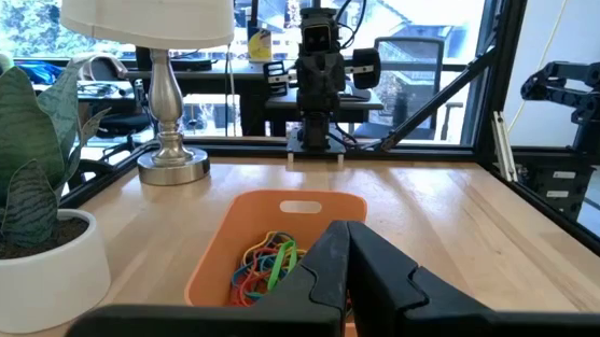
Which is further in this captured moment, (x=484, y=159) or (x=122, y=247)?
(x=484, y=159)

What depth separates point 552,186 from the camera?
2.218ft

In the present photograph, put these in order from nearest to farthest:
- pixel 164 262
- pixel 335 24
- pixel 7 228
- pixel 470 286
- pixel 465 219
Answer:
pixel 7 228
pixel 470 286
pixel 164 262
pixel 465 219
pixel 335 24

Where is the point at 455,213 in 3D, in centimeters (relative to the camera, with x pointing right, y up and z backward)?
(23.5, -6.9, -52.3)

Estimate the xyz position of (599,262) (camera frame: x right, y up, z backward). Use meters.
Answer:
(0.358, -0.112, -0.403)

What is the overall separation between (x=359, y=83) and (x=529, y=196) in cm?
34.2

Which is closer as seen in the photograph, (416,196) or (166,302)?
(166,302)

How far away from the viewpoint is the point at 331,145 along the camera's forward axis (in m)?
0.772

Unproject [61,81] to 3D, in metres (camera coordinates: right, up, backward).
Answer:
(-0.221, 0.081, -0.326)

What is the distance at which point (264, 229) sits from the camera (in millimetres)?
399

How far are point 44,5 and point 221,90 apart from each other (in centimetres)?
277.9

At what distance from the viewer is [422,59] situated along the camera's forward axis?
6.283 ft

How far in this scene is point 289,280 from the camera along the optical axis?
2.65 inches

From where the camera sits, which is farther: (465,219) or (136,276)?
(465,219)

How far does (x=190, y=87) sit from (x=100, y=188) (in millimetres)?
793

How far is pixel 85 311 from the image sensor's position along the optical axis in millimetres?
326

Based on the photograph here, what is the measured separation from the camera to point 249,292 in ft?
1.046

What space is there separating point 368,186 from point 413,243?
0.619ft

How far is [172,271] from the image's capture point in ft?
1.264

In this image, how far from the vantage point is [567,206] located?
0.690m

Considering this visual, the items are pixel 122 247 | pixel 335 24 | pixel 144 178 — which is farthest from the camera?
pixel 144 178

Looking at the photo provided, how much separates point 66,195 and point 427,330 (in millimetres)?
610

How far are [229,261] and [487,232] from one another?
351 mm
